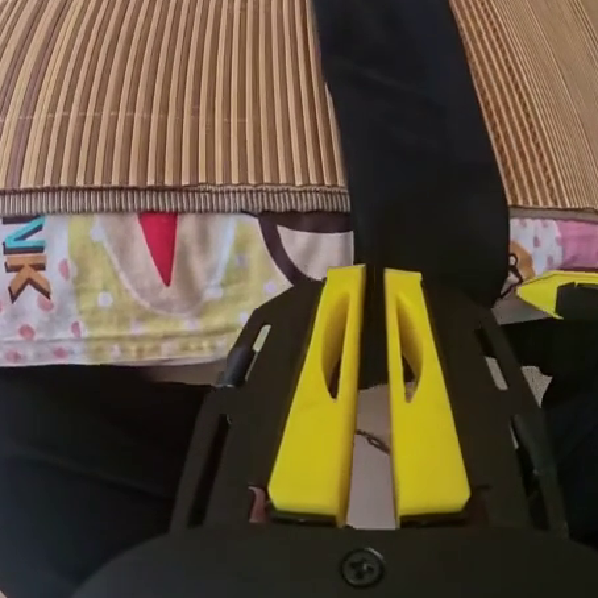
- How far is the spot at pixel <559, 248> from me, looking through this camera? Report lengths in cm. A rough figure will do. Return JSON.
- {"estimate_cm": 29}
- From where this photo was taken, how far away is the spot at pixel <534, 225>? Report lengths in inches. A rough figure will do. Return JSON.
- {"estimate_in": 11}
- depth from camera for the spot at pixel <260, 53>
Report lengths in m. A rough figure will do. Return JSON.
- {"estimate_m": 0.23}
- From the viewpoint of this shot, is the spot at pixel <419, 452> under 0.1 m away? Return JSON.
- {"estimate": true}
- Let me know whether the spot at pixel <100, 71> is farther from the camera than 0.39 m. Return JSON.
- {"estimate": false}
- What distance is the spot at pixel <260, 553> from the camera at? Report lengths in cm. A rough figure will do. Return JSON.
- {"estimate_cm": 5}
